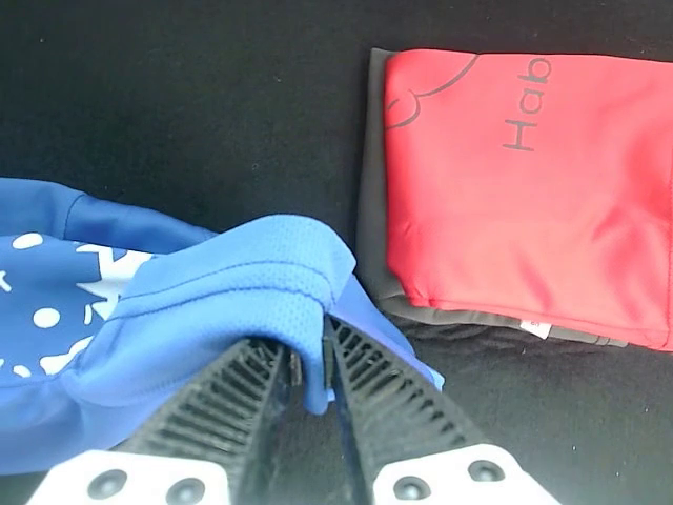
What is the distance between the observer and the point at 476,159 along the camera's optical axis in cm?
23.6

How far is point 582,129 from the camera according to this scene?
0.803 feet

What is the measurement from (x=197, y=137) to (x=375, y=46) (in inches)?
4.52

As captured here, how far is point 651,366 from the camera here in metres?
0.28

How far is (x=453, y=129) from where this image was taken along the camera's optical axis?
24.0cm

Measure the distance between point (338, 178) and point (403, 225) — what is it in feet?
0.19

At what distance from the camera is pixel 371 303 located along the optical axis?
0.818ft

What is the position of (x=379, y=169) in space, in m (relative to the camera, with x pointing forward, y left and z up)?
(0.253, -0.016, 0.044)

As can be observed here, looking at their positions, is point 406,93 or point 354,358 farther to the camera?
point 406,93

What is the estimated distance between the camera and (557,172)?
238 millimetres

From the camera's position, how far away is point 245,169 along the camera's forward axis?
26.4 cm

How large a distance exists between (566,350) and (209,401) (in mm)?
240

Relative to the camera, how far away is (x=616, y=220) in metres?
0.23

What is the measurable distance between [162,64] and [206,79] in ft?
0.08

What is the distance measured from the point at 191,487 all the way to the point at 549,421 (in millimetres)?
250

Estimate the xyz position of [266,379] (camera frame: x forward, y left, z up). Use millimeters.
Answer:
(102, 18, -27)

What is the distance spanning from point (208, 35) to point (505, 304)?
0.704 ft

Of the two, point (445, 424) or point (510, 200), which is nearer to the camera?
point (445, 424)

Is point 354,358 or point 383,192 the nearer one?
point 354,358

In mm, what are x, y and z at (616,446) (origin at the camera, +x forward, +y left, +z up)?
(274, -155, -112)

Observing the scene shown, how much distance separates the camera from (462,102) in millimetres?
243
